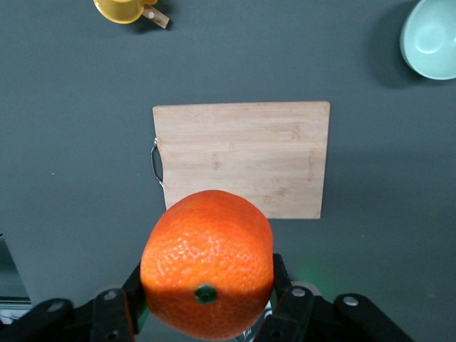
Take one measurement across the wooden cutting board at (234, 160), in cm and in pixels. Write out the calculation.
Actual size: about 32.3 cm
Edge pixels: (162, 160), (325, 160)
Size in pixels = 325 - 162 = 163 px
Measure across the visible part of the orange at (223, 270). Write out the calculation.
Actual size: about 6.3 cm
Edge pixels: (149, 237), (271, 291)
Size in pixels = sqrt((271 - 149)^2 + (291 - 237)^2) = 133 px
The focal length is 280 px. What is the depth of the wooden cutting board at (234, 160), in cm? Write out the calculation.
Distance = focal length * actual size / size in pixels = 280 * 32.3 / 163 = 55.5 cm
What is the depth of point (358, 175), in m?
0.548
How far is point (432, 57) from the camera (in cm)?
44.9
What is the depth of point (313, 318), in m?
0.102
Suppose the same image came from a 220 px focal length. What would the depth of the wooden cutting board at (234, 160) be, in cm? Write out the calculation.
Distance = focal length * actual size / size in pixels = 220 * 32.3 / 163 = 43.6 cm
